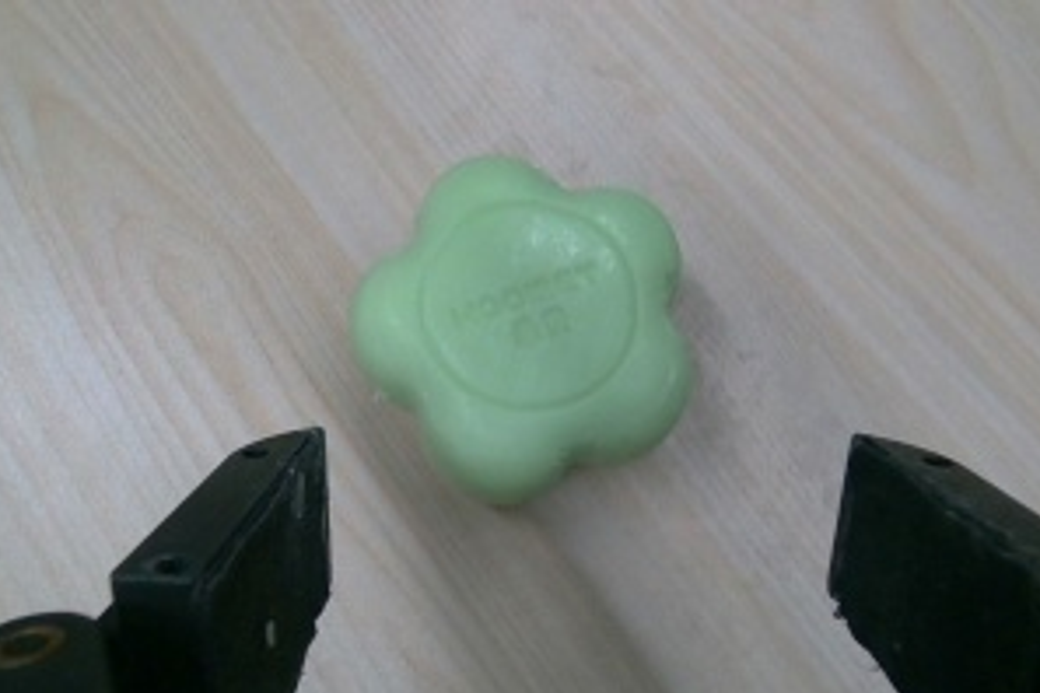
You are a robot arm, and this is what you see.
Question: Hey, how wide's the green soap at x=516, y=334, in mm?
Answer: 60 millimeters.

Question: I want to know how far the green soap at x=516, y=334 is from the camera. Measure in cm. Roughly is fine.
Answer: 13 centimeters.

